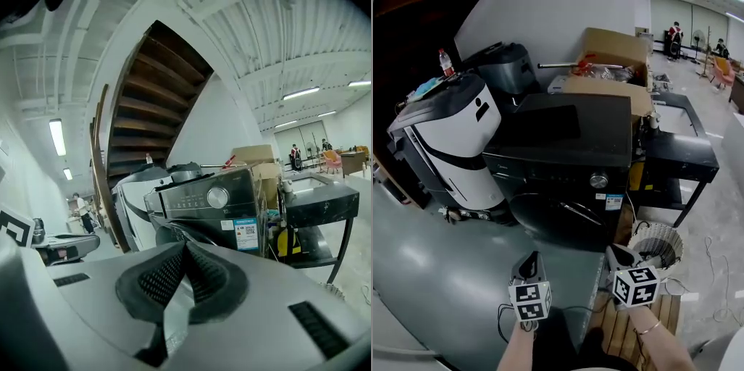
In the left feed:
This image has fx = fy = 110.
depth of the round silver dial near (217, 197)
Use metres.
~0.340 m
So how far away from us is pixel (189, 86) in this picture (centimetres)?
~149.4 cm
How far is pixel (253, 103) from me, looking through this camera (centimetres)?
~271.2 cm
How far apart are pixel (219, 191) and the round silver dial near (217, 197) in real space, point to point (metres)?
~0.021 m
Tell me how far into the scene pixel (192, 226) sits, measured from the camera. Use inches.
~17.3 in
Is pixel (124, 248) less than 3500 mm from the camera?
yes
